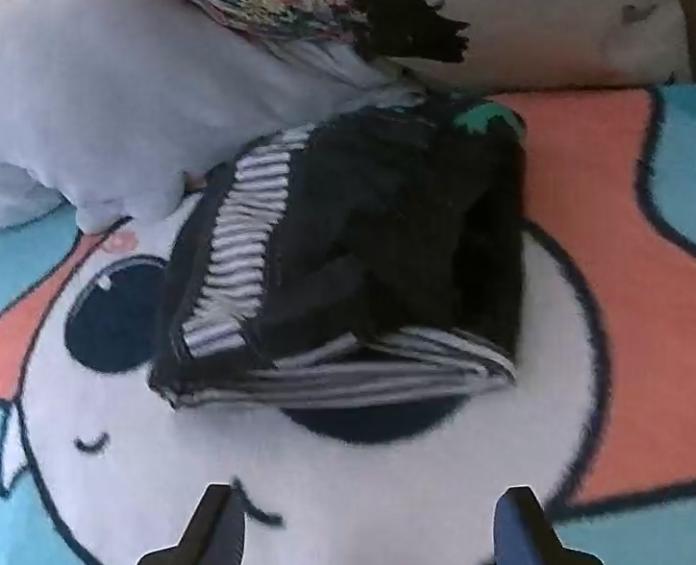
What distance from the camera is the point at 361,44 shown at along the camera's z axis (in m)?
0.324

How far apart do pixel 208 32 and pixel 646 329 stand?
11.71 inches

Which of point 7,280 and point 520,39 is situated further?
point 7,280

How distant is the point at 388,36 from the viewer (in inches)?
12.03

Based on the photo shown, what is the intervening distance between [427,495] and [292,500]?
0.054m

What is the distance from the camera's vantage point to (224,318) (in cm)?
23.8

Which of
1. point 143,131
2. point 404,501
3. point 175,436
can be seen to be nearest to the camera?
point 404,501

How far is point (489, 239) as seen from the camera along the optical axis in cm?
24.2

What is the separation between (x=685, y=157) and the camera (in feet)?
0.872

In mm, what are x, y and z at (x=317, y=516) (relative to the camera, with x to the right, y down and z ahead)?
(-12, 89, 214)

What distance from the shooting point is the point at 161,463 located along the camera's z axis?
0.838 ft

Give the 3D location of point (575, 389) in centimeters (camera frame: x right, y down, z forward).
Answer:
(8.7, 4.0, 21.2)

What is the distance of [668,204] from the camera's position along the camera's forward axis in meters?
0.252

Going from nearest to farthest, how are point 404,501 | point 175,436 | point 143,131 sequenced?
point 404,501 < point 175,436 < point 143,131

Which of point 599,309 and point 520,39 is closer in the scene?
point 599,309

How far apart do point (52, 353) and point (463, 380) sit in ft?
0.842

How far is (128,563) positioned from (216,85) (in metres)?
0.282

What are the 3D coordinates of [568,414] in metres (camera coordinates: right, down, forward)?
(0.083, 0.049, 0.207)

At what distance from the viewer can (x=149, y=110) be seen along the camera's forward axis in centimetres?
36.1

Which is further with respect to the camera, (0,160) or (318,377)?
(0,160)

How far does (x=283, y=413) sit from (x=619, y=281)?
0.516ft

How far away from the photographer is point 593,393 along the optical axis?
0.684ft

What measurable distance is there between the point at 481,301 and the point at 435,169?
2.50 inches
